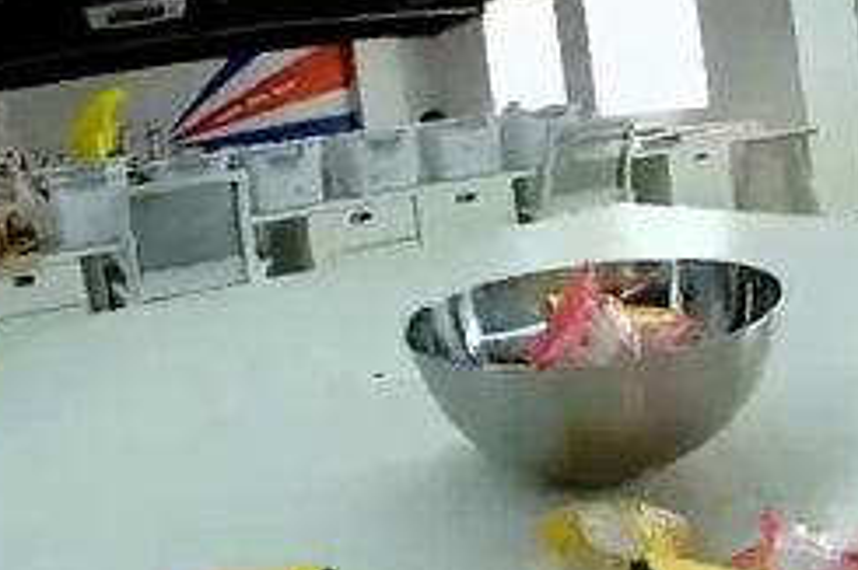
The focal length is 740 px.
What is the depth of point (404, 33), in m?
6.234
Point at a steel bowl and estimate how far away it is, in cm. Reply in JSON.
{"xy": [572, 428], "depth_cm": 30.3}
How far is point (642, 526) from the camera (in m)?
0.267
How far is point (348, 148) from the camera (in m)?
2.579
